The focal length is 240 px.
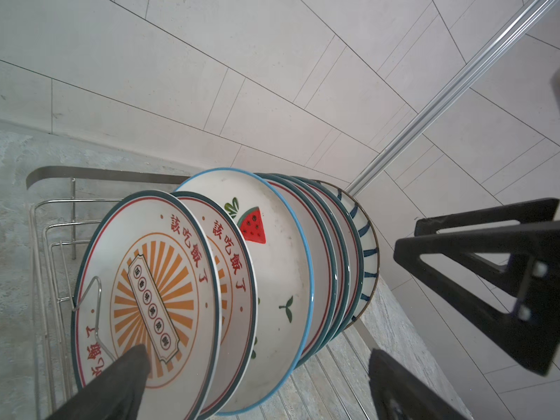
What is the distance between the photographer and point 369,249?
0.285 metres

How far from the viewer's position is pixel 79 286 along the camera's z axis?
212mm

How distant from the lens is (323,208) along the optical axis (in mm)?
245

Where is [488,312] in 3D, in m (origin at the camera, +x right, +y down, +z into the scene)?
(0.111, 0.052, 0.135)

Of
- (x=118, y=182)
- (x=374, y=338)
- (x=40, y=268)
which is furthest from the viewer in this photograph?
(x=374, y=338)

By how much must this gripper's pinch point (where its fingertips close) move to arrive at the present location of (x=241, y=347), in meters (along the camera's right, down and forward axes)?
(-0.018, 0.034, 0.068)

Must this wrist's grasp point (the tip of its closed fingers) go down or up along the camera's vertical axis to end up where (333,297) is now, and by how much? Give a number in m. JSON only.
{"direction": "down", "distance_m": 0.021}

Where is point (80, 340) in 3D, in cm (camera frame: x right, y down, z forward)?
(-19.0, 11.6, 19.8)

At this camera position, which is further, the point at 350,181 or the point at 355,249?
the point at 350,181

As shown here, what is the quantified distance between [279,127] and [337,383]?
48.5 cm

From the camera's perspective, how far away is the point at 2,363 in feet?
0.558

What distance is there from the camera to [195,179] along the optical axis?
24.1 centimetres

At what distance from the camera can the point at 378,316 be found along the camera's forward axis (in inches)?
21.95

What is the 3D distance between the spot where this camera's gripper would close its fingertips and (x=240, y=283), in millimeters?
87

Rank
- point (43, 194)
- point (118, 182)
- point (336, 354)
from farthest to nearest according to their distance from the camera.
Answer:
point (336, 354) > point (118, 182) > point (43, 194)

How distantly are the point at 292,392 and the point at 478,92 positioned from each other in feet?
2.584

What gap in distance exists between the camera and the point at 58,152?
329 mm

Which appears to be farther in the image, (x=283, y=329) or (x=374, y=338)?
(x=374, y=338)

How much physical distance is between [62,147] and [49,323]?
262 mm

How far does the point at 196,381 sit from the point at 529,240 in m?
0.194

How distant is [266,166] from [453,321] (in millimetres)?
611

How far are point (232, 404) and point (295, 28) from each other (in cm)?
50.5

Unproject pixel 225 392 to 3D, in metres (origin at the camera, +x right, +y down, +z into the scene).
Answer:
(-0.038, 0.116, 0.150)

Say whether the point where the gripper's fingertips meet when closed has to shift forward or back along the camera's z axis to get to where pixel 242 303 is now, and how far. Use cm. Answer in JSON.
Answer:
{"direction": "forward", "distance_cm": 7.9}

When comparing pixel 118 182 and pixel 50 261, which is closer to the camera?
pixel 50 261

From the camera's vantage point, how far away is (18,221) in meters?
0.243

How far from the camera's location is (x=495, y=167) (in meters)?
0.627
